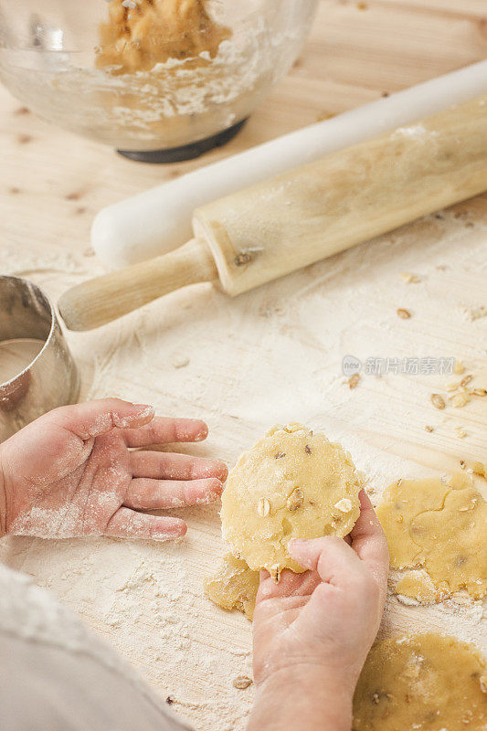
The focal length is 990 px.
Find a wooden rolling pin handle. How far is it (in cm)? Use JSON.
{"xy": [135, 286], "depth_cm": 61.0}
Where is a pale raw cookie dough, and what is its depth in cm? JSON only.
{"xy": [289, 497], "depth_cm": 49.2}
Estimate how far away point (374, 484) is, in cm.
54.4
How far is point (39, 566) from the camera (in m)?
0.532
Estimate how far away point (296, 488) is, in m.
0.493
